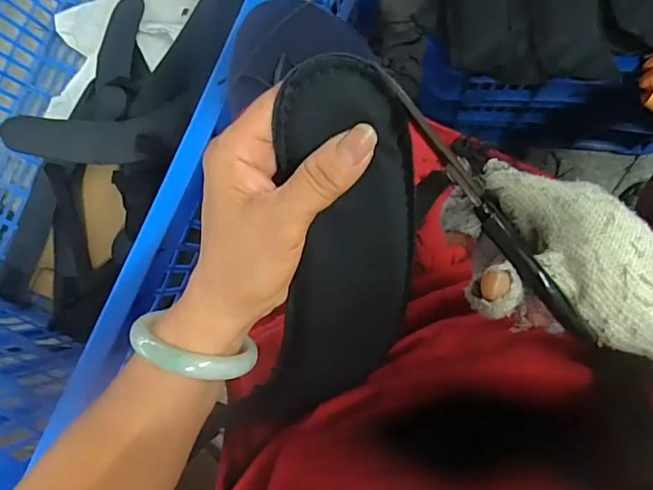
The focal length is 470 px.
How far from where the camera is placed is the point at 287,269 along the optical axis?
217mm

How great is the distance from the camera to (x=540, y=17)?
466mm

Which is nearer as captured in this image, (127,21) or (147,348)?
(147,348)

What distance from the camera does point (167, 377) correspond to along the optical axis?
0.796 feet

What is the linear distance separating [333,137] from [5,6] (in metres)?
0.915

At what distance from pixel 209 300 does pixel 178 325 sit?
0.99 inches

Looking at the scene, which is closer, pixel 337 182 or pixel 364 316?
pixel 337 182

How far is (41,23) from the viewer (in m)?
0.901

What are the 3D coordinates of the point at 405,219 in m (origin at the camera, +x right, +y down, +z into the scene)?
(0.040, -0.013, 0.241)

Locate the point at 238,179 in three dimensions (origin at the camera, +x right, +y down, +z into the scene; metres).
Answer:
(-0.040, -0.030, 0.217)

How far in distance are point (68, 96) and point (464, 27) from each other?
29.28 inches

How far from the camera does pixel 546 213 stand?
0.241 meters

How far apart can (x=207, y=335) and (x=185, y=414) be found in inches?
2.17

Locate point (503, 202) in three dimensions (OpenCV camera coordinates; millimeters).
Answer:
(96, -23, 256)

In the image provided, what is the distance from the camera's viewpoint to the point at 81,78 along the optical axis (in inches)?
34.49

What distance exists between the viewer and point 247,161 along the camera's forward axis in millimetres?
219

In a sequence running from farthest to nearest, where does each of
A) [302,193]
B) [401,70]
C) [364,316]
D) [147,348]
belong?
[401,70] > [364,316] > [147,348] > [302,193]

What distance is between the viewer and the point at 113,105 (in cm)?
85.9

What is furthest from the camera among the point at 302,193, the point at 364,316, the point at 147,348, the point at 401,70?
the point at 401,70

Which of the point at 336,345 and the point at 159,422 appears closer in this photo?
the point at 159,422

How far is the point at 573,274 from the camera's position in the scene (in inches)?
9.19

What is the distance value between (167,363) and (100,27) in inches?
34.59

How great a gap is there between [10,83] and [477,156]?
0.902 meters
